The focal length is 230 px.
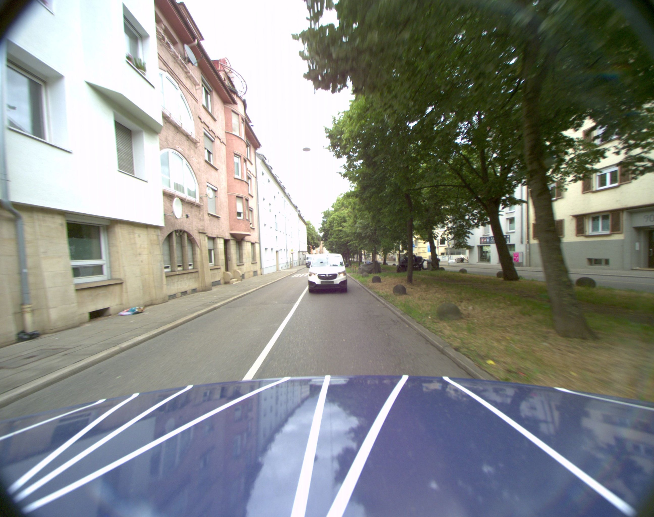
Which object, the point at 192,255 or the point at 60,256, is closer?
the point at 60,256

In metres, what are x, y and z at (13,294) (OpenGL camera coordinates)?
(-6.60, -0.70, -4.82)

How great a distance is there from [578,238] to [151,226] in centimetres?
2622

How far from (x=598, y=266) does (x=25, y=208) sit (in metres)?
27.7

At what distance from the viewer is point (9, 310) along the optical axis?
15.6 ft

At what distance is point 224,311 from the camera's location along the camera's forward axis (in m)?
8.23

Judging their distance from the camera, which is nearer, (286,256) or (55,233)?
(55,233)

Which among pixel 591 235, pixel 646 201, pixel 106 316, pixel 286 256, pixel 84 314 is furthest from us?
pixel 286 256

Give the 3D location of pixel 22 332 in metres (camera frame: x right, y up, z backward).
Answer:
(-6.44, -1.51, -4.84)

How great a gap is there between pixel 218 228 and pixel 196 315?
9445mm

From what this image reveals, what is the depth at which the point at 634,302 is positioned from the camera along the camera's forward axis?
5887 millimetres

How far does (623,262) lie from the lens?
14280 mm

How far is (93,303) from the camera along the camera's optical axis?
253 inches

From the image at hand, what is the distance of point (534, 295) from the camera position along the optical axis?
7289mm

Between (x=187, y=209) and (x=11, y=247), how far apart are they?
21.4ft

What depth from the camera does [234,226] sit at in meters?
17.2

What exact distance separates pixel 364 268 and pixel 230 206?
11700 millimetres

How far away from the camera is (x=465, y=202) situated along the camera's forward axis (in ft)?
41.9

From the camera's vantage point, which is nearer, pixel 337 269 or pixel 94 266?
pixel 94 266

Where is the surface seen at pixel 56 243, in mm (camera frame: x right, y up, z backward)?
(-6558, 432, -5534)

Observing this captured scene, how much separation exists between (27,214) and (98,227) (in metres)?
1.75

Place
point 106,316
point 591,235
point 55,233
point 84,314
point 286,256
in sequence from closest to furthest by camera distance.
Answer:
point 55,233, point 84,314, point 106,316, point 591,235, point 286,256

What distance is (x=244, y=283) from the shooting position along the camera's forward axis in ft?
56.1
